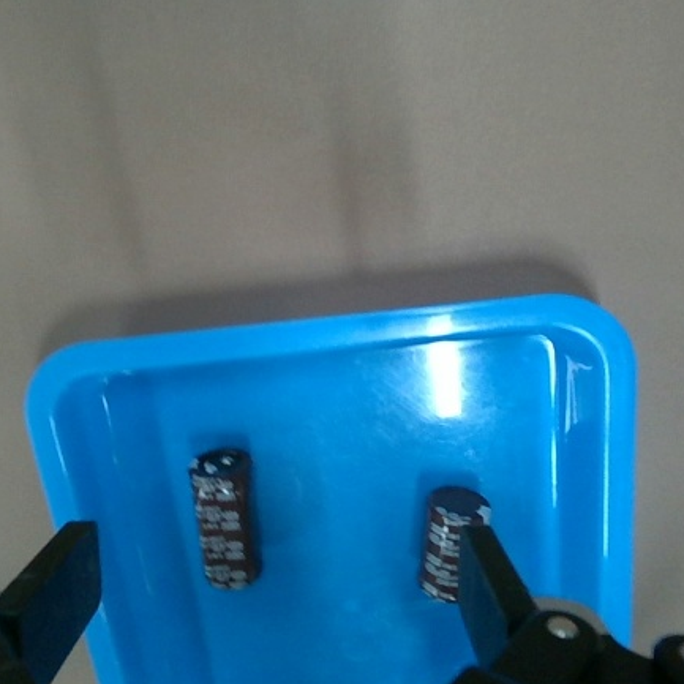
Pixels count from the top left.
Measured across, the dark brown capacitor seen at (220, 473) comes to 2.5 cm.
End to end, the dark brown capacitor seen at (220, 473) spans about 6.7 cm.
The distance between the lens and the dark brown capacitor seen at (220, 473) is 27.7 cm.
